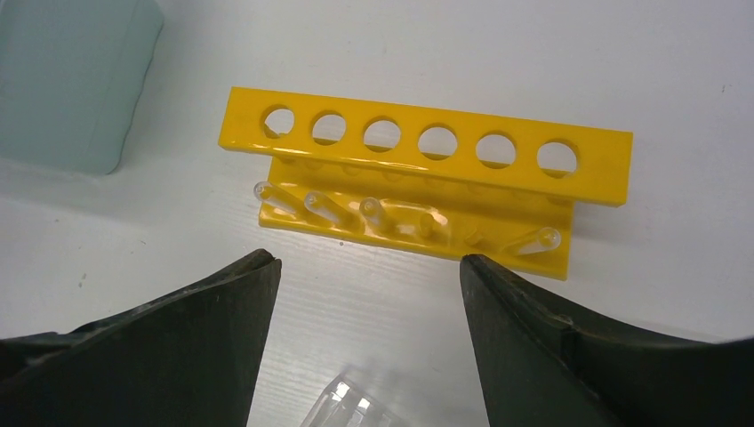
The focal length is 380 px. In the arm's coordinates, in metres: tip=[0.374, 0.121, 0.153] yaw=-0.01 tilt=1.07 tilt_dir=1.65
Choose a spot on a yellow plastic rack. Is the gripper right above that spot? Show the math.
Yellow plastic rack: at (448, 206)
Going straight down, the gripper lands at: (397, 272)
Error right in the image ≈ 0.039 m
Error up in the image ≈ 0.047 m
Image right, in the arm's axes = (cos(yaw), sin(yaw)) = (cos(-0.01), sin(-0.01)) = (1.000, -0.010)
Image up, in the arm's axes = (-sin(yaw), cos(yaw)) = (0.010, 1.000)
Move = error right * image right + error up * image up = 0.039 * (1.000, -0.010) + 0.047 * (0.010, 1.000) = (0.039, 0.047) m
Target = tip + move = (0.374, 0.121) + (0.039, 0.047) = (0.413, 0.168) m
Length of the move = sqrt(0.039^2 + 0.047^2) = 0.061 m
Lined up (within 0.02 m)? 0.061 >= 0.02, so no
